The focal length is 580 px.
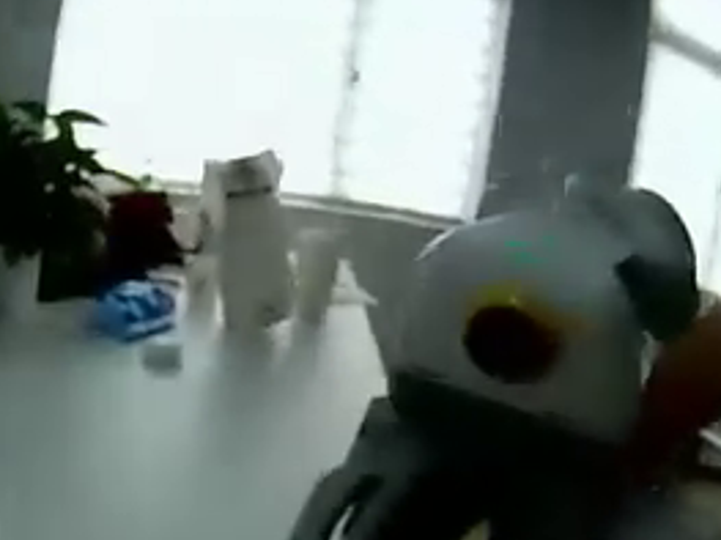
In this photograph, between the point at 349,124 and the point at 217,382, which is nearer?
the point at 217,382

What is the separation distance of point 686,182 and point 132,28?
236.4 cm

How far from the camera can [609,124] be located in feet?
7.311

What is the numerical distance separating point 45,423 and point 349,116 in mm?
1904

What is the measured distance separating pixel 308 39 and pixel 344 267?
41.93 inches

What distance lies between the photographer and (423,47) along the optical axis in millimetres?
2187

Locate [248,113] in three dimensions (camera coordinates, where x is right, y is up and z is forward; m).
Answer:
(-0.410, 0.621, 2.178)

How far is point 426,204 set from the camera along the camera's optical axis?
2.302 metres

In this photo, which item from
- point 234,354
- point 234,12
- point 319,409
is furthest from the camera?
point 234,12

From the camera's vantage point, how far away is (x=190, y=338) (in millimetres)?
802

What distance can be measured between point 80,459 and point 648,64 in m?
2.546

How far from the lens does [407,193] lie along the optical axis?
2289 millimetres

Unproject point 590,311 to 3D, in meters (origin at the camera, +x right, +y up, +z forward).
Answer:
(0.057, -0.007, 0.137)

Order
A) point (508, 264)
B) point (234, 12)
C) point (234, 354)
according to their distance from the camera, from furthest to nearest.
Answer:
point (234, 12), point (234, 354), point (508, 264)

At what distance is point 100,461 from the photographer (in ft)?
1.424

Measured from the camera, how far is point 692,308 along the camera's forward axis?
0.515ft

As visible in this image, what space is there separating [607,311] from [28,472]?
444mm

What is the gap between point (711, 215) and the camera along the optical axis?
2351 millimetres

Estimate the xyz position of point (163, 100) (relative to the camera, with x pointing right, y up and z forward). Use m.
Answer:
(-0.733, 0.703, 2.130)

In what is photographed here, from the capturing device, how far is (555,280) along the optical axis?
13.9 centimetres

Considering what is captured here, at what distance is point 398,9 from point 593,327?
2.281m

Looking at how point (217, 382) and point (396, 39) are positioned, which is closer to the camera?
point (217, 382)

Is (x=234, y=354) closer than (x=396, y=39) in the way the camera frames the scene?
Yes
